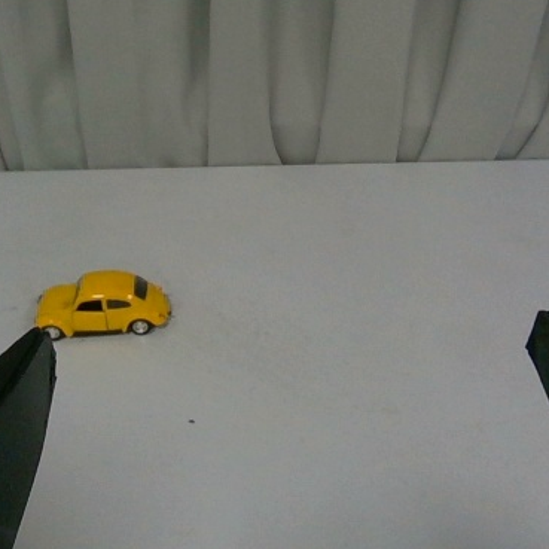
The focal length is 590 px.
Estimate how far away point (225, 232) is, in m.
0.603
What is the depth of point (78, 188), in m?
0.689
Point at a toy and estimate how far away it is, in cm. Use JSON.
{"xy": [110, 302], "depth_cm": 43.8}
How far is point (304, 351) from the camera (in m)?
0.452
